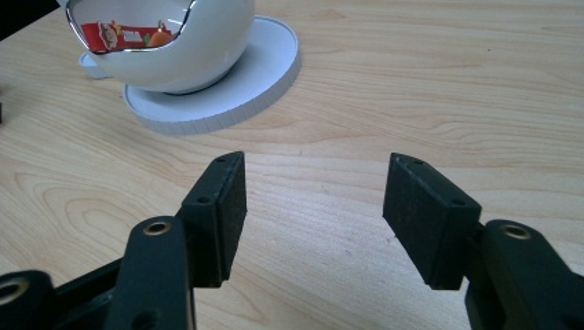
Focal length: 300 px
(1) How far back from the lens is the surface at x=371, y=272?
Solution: The z-distance from the camera to the surface at x=371, y=272 is 15.1 centimetres.
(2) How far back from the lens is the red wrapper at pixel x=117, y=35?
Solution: The z-distance from the camera to the red wrapper at pixel x=117, y=35 is 21.3 centimetres.
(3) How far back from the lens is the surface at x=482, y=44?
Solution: The z-distance from the camera to the surface at x=482, y=44 is 24.8 centimetres.
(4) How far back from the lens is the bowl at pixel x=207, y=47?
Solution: The z-distance from the camera to the bowl at pixel x=207, y=47 is 20.4 centimetres.
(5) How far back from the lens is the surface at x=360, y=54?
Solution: The z-distance from the camera to the surface at x=360, y=54 is 26.8 centimetres.
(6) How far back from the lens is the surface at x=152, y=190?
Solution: The z-distance from the camera to the surface at x=152, y=190 is 21.1 centimetres.
